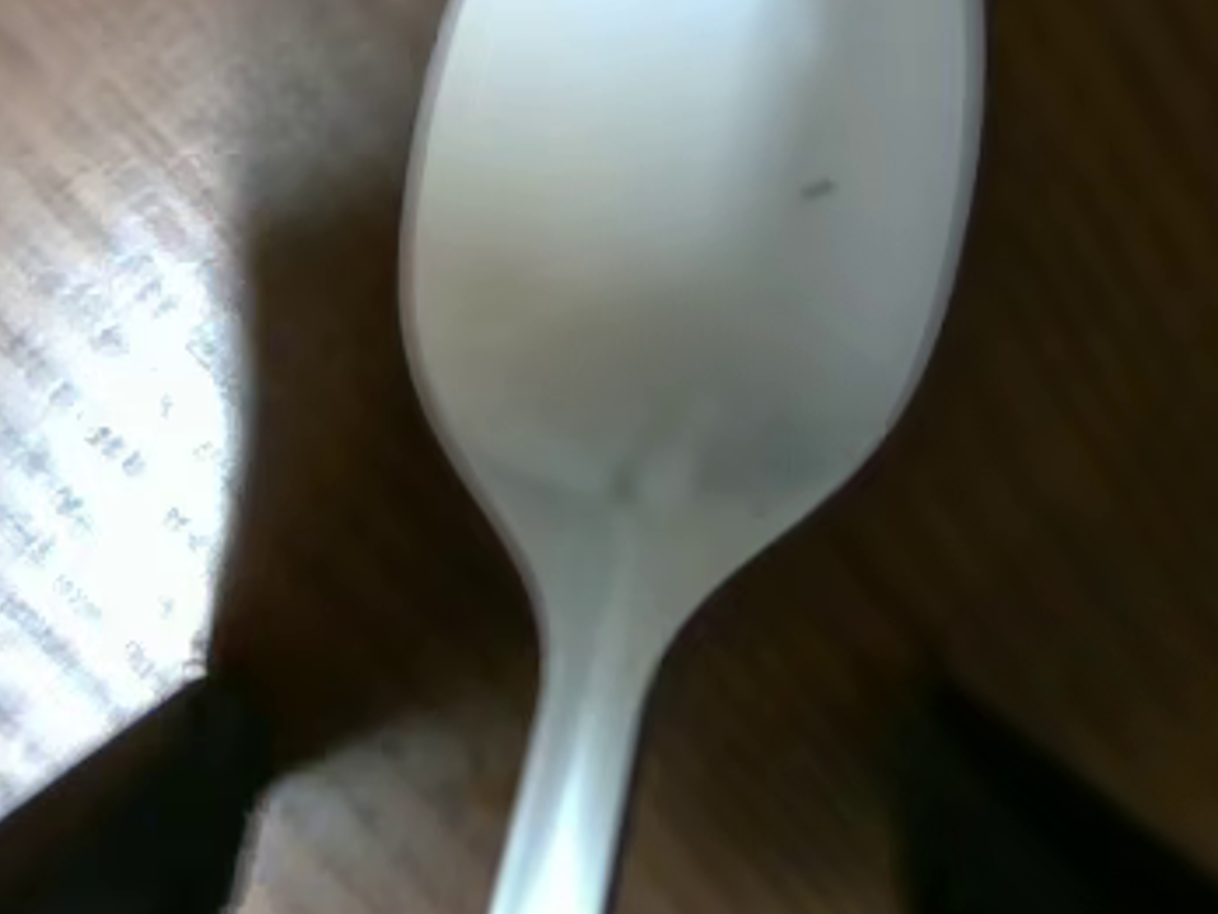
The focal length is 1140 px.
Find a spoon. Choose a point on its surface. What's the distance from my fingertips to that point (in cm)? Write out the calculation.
Where the fingertips would meet: at (546, 742), depth ≈ 9.5 cm
Spoon: at (694, 162), depth ≈ 7.9 cm
Ahead = object depth − fingertip depth = 7.9 − 9.5 = -1.6 cm
Right of the fingertips ≈ 1.0 cm
Down from the fingertips ≈ -4.6 cm
Distance = √(ahead² + right² + down²) = √((-1.6)² + 1.0² + (-4.6)²) = 5.0 cm
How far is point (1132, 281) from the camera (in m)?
0.09
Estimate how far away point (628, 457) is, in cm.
8.9
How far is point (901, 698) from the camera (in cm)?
9.7
